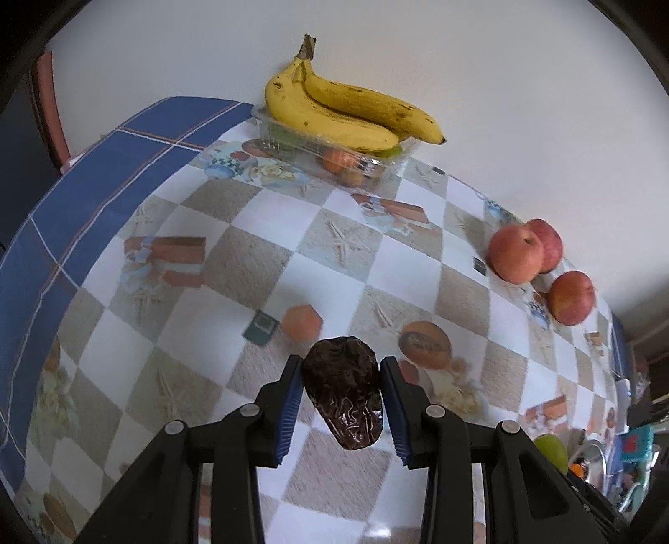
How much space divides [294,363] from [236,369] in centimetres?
8.5

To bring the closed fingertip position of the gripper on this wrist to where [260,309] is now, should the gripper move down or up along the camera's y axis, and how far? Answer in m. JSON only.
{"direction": "up", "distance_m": 0.023}

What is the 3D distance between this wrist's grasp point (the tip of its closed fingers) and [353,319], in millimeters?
77

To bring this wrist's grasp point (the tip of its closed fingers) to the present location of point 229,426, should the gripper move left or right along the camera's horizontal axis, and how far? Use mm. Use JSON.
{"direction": "left", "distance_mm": 32}

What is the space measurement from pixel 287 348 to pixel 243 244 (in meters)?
0.099

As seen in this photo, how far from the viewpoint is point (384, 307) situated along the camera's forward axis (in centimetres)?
21.6

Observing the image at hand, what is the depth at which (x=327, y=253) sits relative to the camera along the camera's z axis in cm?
22.6

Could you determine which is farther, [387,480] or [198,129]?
[198,129]

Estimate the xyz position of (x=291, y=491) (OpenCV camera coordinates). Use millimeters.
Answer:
(-33, 138, 139)

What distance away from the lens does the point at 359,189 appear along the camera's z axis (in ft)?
0.918

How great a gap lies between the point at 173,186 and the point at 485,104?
0.405 metres

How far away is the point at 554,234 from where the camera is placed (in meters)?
0.261

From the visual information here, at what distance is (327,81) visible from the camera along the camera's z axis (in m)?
0.226

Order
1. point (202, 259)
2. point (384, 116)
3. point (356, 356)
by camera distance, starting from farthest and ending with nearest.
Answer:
point (384, 116) > point (202, 259) > point (356, 356)

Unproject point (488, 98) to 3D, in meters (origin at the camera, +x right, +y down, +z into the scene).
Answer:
(0.200, -0.261, 0.223)

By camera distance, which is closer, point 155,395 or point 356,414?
point 356,414

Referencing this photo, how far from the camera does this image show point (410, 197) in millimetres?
298

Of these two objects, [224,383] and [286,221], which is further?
[286,221]

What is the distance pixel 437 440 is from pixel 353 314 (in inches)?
5.84

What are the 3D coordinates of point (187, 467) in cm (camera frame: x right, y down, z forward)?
(-4.2, 4.8, 5.0)

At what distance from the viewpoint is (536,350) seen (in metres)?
0.232

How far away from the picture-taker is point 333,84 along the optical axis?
22.5 cm

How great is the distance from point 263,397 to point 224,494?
0.142ft

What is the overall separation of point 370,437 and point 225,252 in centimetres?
18.2

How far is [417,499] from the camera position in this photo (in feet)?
0.493

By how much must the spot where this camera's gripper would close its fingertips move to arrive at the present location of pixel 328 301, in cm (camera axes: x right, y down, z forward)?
(-0.9, -2.9, 7.7)

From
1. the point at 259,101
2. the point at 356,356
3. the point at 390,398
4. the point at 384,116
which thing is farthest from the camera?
the point at 259,101
